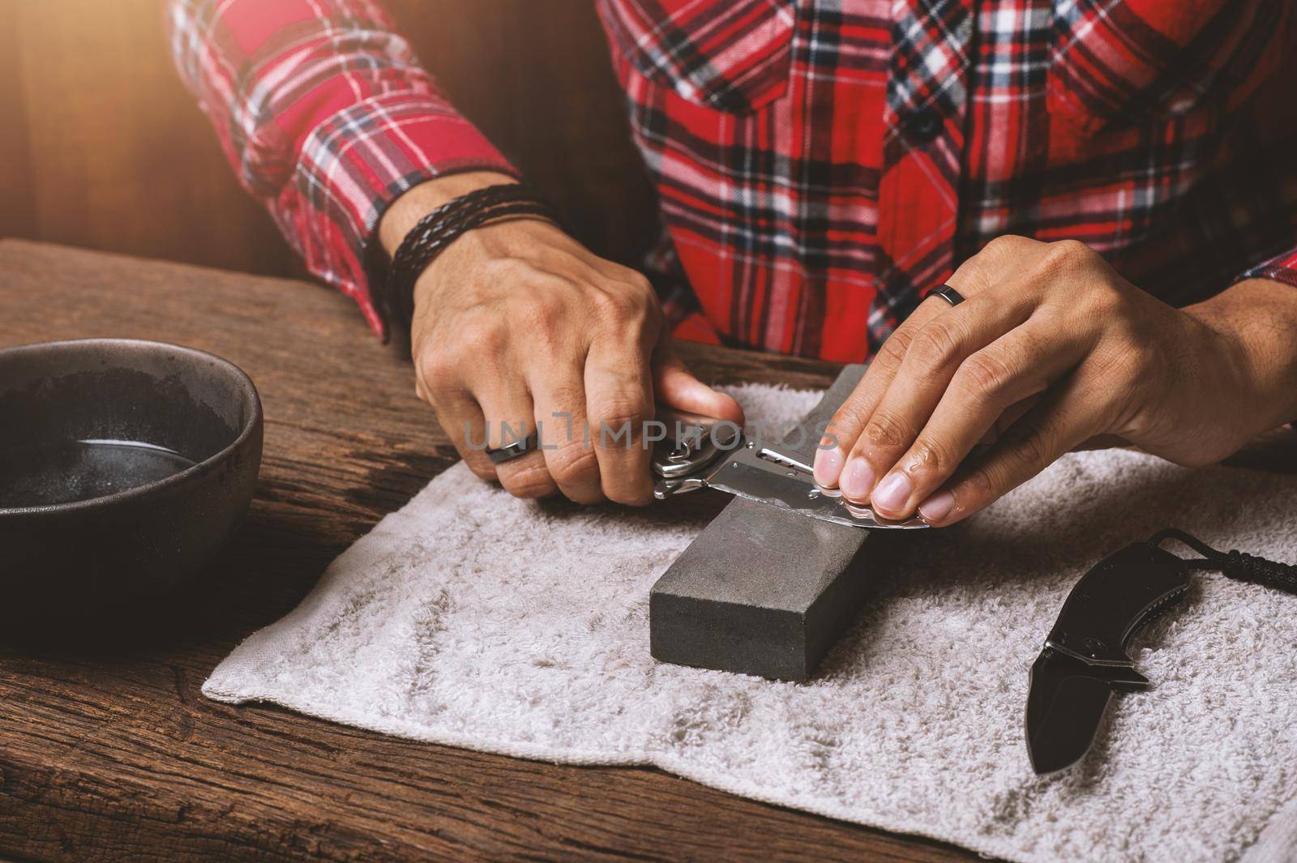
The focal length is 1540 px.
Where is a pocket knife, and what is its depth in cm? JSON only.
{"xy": [751, 473], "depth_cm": 59.7}
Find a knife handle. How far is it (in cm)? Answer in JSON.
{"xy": [1119, 603], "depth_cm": 55.0}
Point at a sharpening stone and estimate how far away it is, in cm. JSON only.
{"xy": [763, 581], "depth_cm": 53.4}
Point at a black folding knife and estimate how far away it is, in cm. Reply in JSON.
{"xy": [1096, 649], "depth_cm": 52.5}
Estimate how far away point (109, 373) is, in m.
0.584
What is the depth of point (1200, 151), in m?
0.812
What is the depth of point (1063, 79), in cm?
78.4
